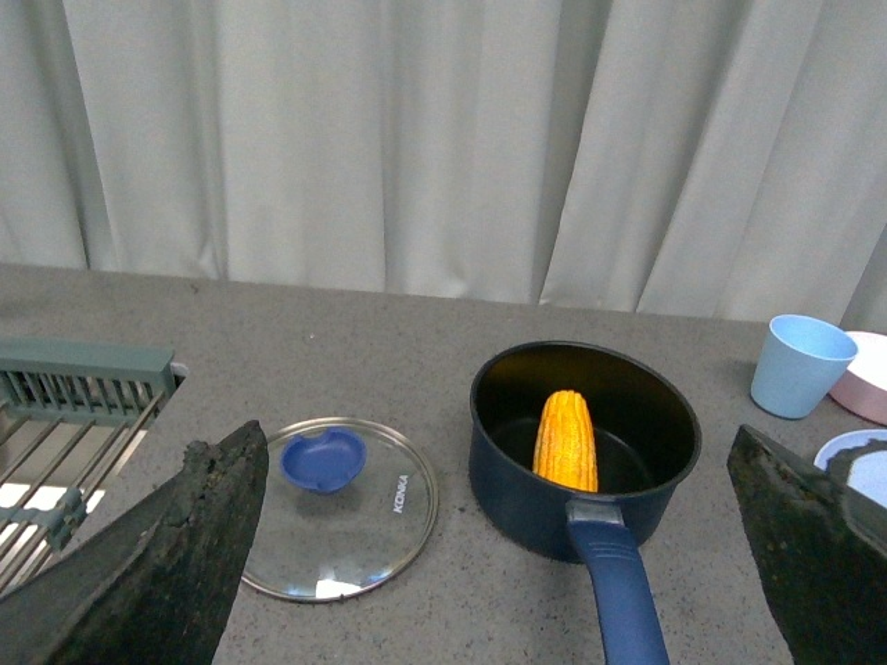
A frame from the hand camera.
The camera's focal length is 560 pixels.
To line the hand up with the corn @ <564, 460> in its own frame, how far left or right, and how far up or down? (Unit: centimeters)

To line the gripper up with the corn @ <564, 460> in its own frame, it should move 8 cm right and 21 cm down.

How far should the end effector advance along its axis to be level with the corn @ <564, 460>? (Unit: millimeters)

About 223 mm.

